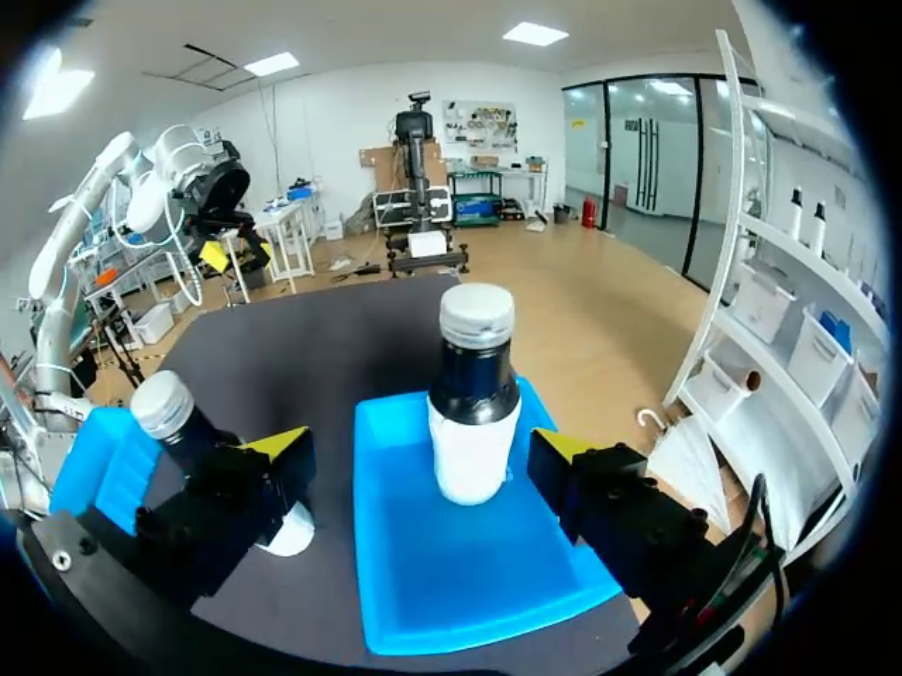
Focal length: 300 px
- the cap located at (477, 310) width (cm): 4
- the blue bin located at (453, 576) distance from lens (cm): 19
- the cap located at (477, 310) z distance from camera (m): 0.15
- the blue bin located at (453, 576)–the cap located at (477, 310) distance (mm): 219
